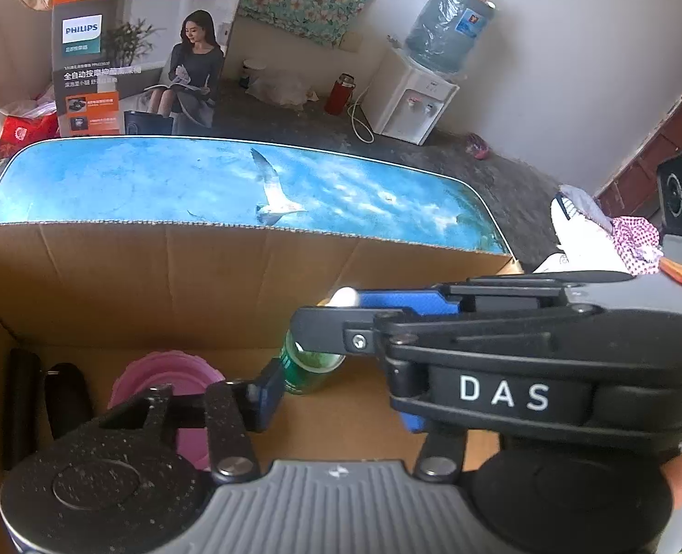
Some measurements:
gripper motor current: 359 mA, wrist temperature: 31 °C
### What's the depth of the surface at <460, 278> in this frame (metres)?
~0.193 m

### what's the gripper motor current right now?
the gripper motor current is 359 mA.

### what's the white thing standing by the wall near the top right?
a water dispenser

### Let me know the depth of the surface at <308, 193>. (in metres)
~0.331 m

### The surface at <323, 336> is how far from the camera (metres)?
~0.138 m

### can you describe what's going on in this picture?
a black gripper marked das is over a cardboard box holding a pink scalloped dish, a green cylindrical item and some dark objects. behind the box there's a blue panel with a white bird on it and a philips box. further back there's a water dispenser and a red flask on a dark floor.

### Quick one: the surface at <388, 100> nearer the lens than the green can near <309, 370>? Write 1 for yes and 0 for no.
0

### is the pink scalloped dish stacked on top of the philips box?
no, it's down inside the cardboard box.

